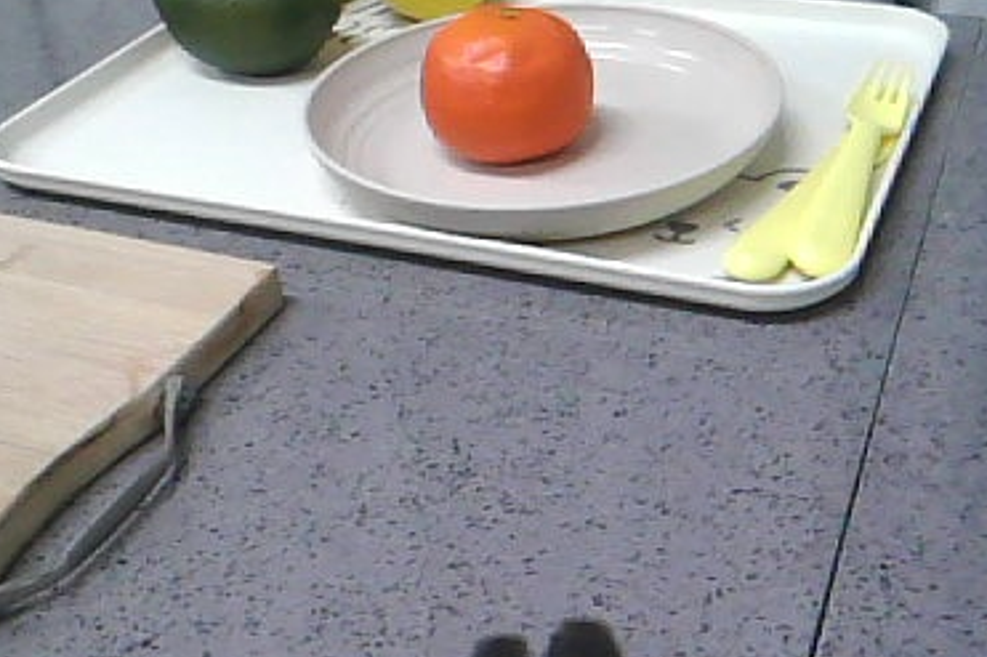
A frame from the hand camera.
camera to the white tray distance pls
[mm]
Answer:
Approx. 601 mm
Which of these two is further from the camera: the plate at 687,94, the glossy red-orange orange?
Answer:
The plate
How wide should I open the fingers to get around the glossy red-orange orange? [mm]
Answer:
Approx. 68 mm
